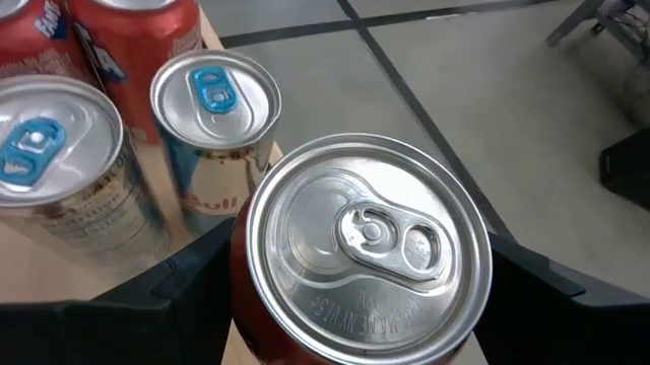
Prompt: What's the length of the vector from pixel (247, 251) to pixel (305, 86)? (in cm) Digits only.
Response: 150.1

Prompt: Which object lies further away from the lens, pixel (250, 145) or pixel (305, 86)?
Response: pixel (305, 86)

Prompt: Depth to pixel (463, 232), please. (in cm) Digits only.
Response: 7.6

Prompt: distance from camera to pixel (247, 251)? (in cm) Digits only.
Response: 6.6

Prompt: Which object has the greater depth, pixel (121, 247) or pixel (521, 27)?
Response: pixel (521, 27)

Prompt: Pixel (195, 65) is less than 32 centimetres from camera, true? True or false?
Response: true

